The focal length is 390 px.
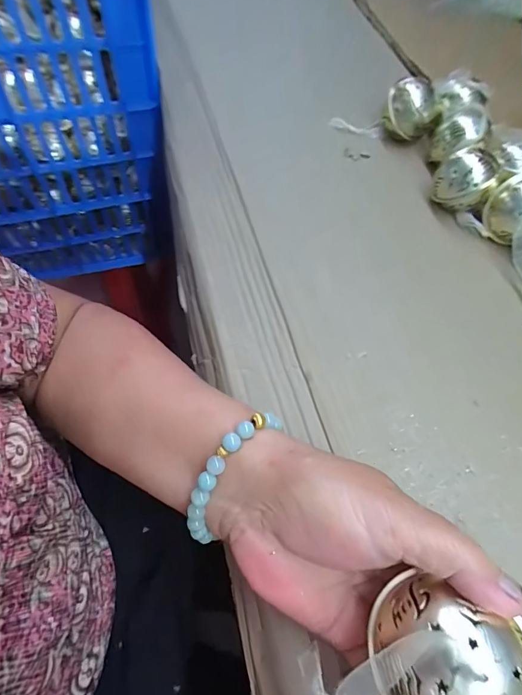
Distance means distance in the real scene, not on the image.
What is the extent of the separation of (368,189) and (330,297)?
0.628 feet

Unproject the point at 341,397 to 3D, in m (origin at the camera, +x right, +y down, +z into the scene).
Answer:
(0.058, 0.036, 0.279)

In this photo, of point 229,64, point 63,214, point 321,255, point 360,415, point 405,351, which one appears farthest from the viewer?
point 229,64

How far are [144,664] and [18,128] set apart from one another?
1.855 ft

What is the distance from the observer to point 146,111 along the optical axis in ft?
1.53

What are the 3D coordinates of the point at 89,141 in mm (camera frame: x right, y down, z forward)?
(-217, -261, 486)

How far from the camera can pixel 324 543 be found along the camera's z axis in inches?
6.11

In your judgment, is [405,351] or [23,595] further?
[405,351]

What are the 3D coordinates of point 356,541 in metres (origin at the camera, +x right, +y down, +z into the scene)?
(0.037, 0.076, 0.151)

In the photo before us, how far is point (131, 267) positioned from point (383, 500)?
23.20 inches

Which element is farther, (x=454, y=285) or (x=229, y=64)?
(x=229, y=64)

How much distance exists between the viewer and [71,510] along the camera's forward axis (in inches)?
11.17

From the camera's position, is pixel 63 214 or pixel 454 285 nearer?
pixel 454 285

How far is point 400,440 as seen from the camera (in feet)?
0.91

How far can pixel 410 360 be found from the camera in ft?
1.00

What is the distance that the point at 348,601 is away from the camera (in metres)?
0.18

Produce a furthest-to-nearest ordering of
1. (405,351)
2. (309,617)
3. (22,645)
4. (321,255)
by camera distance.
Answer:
(321,255)
(405,351)
(22,645)
(309,617)

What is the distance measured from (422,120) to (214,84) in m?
0.52

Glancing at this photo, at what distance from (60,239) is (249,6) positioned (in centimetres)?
49.6

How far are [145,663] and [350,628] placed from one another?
0.878ft

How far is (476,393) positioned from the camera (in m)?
0.29

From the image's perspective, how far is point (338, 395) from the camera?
279 mm

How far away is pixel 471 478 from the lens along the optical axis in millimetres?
266
